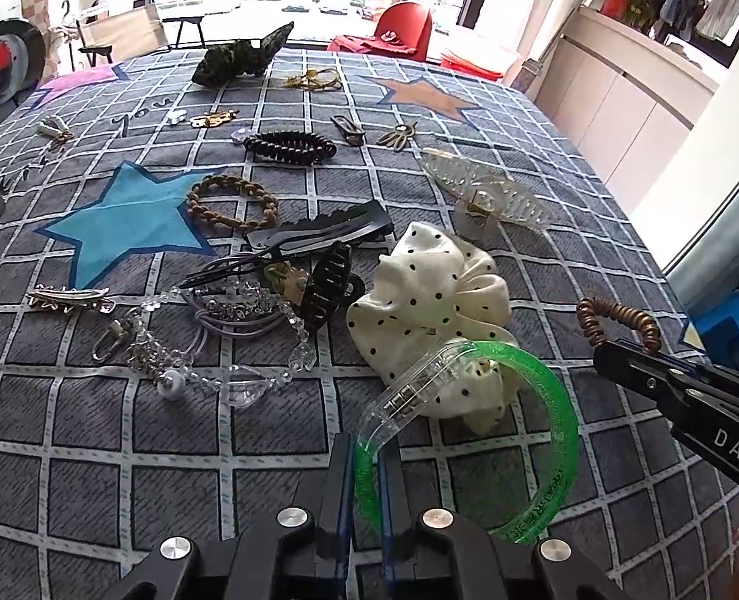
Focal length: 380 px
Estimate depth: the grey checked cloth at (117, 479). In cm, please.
11.1 cm.
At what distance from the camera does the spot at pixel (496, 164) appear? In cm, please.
31.4 cm.
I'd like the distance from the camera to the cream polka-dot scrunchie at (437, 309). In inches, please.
5.8 in.
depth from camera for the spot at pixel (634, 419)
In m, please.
0.175 m.
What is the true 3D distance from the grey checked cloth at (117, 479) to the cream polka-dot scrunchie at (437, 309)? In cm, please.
14.5 cm.
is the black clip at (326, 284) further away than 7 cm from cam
Yes.
